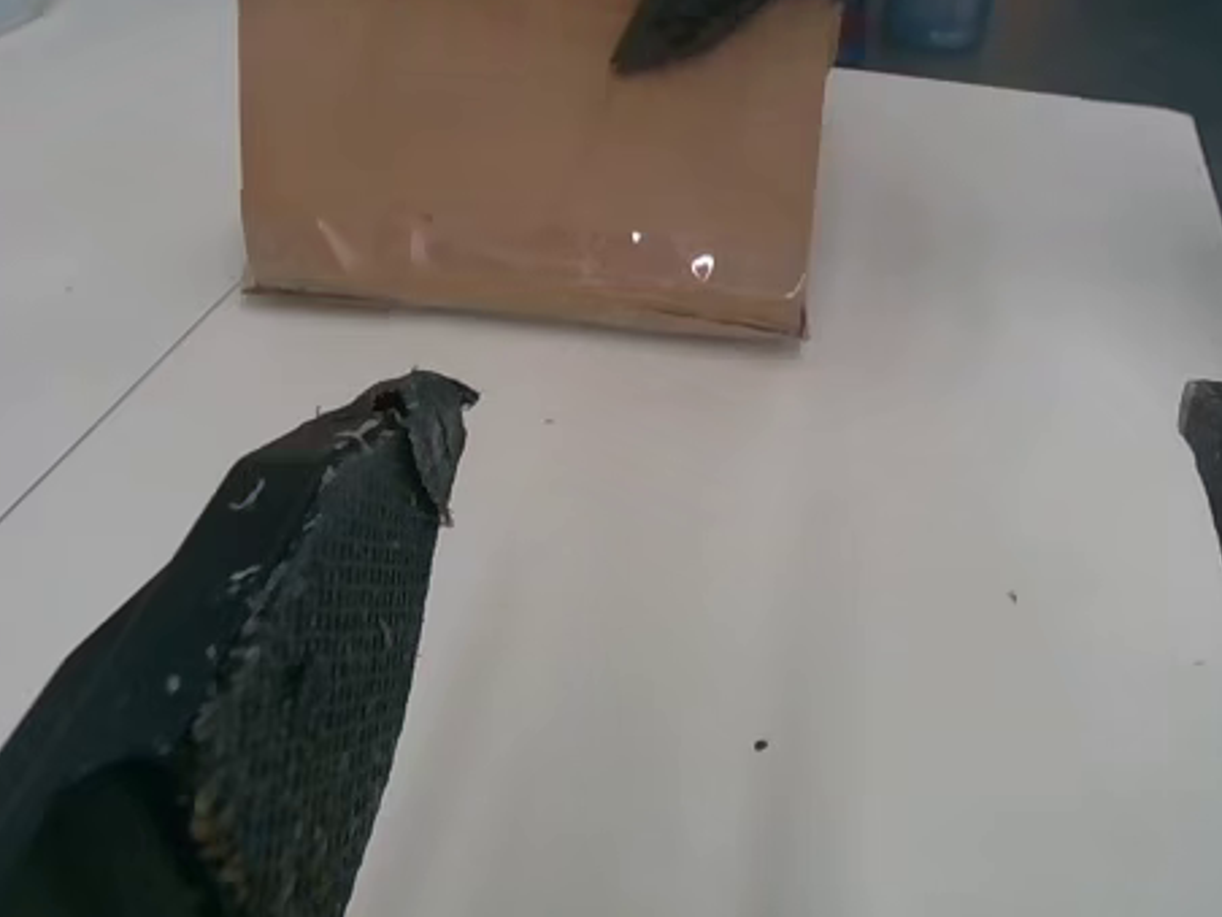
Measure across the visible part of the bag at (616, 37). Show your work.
Actual size ≈ 20.3 cm
Edges: (238, 1), (832, 59)
Apparent size = sqrt((832 - 238)^2 + (59 - 1)^2) = 597 px
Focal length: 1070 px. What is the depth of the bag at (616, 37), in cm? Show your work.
Depth = focal length * actual size / apparent size = 1070 * 20.3 / 597 = 36.4 cm
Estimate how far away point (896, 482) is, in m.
0.34
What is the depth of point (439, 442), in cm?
9.8
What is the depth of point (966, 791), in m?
0.26
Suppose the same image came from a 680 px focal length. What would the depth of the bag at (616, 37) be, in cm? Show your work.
Depth = focal length * actual size / apparent size = 680 * 20.3 / 597 = 23.1 cm
